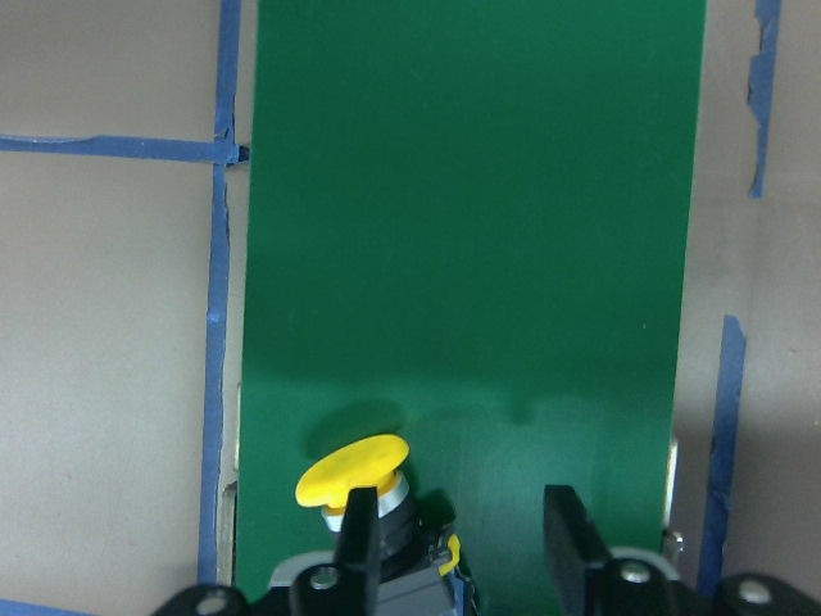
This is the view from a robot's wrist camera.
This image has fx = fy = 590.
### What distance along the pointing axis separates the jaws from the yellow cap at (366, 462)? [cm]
3.9 cm

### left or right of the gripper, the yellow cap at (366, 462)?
left

